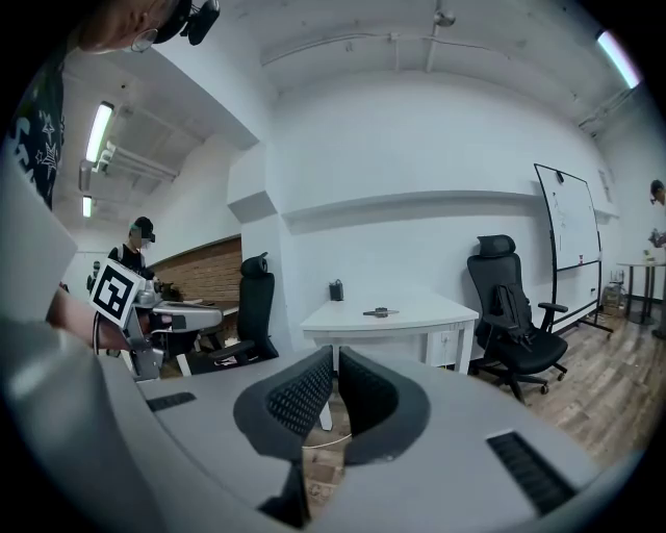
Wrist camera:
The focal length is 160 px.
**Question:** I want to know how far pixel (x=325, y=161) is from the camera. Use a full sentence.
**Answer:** The depth of pixel (x=325, y=161) is 130.4 cm.

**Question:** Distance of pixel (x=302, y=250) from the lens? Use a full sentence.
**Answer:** The distance between the lens and pixel (x=302, y=250) is 153.2 cm.

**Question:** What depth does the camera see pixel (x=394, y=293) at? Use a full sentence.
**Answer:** From the viewpoint of this photo, pixel (x=394, y=293) is 134.3 cm away.

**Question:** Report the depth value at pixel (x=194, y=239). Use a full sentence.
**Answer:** The camera is separated from pixel (x=194, y=239) by 178.0 cm.

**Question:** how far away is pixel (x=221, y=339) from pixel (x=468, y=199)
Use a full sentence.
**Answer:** The estimated distance from pixel (x=221, y=339) to pixel (x=468, y=199) is 275.8 cm.

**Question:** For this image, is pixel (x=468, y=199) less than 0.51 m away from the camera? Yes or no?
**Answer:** no

